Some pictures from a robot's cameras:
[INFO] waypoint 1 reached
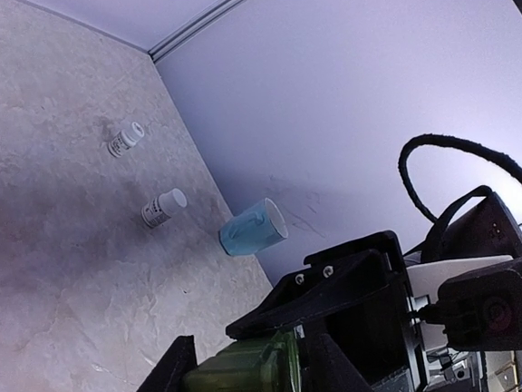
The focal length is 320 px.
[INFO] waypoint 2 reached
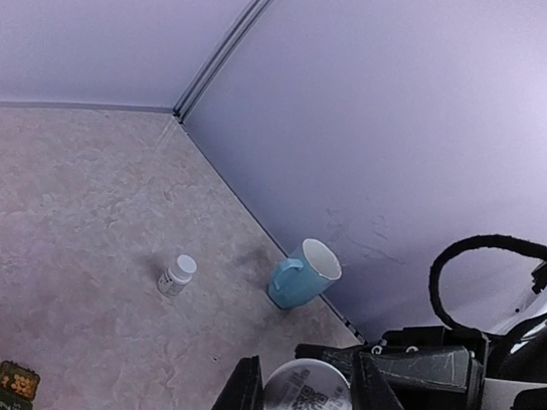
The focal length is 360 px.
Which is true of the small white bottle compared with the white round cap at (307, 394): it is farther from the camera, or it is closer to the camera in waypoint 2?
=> Farther
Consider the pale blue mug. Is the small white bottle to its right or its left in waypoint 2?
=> Left
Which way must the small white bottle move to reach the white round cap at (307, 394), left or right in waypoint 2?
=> Right
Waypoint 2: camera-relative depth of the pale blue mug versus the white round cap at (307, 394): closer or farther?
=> Farther
